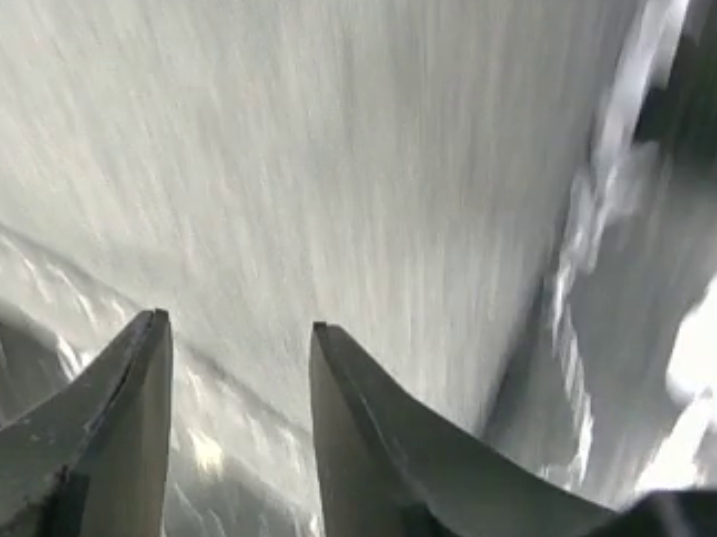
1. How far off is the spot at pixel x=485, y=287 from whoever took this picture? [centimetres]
Looks like 19.6 centimetres.
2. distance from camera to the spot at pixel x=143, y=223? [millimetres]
Maybe 241 millimetres.
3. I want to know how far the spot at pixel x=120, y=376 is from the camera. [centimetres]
10.9 centimetres or so.
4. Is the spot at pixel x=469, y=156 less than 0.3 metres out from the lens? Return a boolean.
true
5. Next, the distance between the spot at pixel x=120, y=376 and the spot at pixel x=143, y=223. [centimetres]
About 13.8 centimetres apart.
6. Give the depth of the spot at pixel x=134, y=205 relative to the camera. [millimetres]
Close to 240 millimetres.
